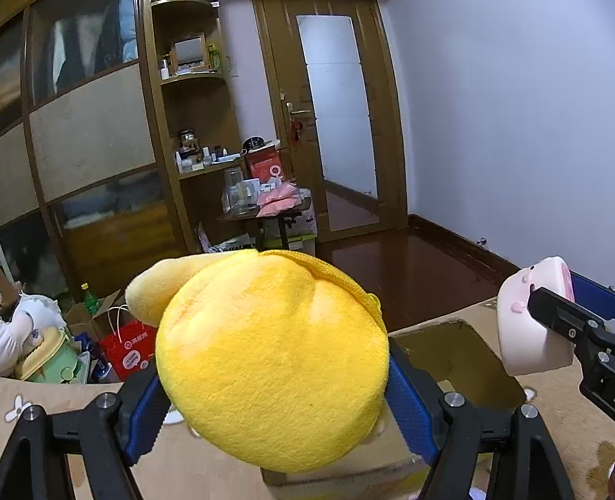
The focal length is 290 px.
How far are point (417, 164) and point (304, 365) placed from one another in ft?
7.058

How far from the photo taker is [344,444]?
0.257ft

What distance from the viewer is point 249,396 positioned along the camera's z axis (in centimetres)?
7.1

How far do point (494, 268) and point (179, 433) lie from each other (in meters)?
1.650

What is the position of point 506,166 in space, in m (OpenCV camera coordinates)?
(1.030, -0.434, 1.169)

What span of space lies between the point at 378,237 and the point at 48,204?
2111 mm

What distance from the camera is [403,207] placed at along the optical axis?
7.004ft

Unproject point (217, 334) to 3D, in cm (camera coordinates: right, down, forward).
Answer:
(-2.4, 2.3, 7.4)

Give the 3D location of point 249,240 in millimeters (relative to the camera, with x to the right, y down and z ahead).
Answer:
(-308, -49, 1500)

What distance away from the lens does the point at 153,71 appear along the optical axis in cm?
90.9

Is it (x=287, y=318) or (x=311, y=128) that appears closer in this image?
(x=287, y=318)

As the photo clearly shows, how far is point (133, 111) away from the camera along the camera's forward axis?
3.121 feet

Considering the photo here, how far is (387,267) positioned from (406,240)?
1.493 feet

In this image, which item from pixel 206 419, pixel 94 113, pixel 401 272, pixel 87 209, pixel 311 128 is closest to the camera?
pixel 206 419

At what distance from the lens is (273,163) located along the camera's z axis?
1620 millimetres

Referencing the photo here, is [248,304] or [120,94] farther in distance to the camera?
[120,94]

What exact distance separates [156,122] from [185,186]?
1.073ft

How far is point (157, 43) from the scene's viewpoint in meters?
0.906

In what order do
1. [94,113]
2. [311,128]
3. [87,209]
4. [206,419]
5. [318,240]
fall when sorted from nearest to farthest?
[206,419] → [94,113] → [87,209] → [311,128] → [318,240]

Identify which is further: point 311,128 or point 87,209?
point 311,128

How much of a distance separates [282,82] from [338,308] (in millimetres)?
1885

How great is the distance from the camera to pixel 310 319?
87 millimetres

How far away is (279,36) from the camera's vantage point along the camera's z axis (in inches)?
58.84
